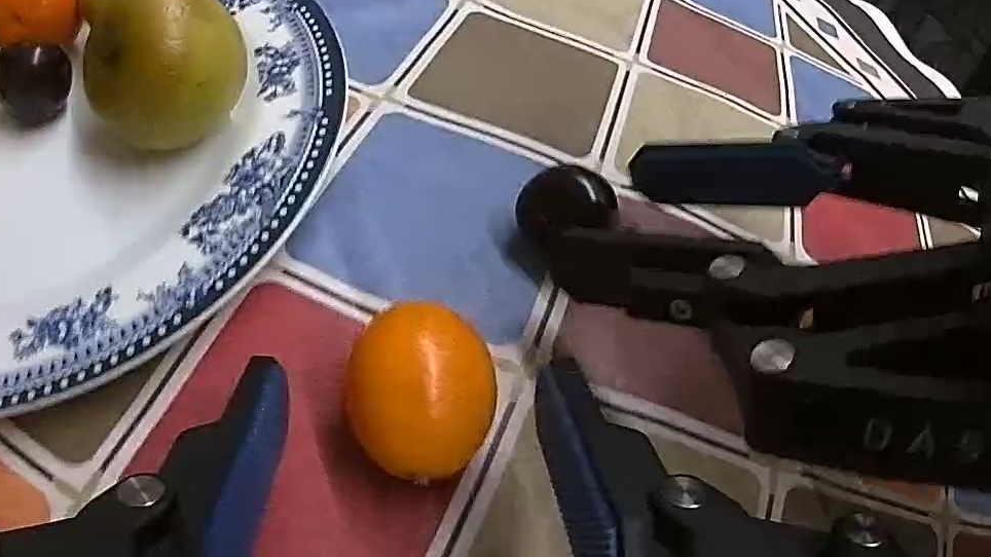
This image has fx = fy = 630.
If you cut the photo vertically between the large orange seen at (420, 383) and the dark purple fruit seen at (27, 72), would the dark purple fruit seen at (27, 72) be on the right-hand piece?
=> no
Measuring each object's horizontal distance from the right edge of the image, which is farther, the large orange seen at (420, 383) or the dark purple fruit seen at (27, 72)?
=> the dark purple fruit
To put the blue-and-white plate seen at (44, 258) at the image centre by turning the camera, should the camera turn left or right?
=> left
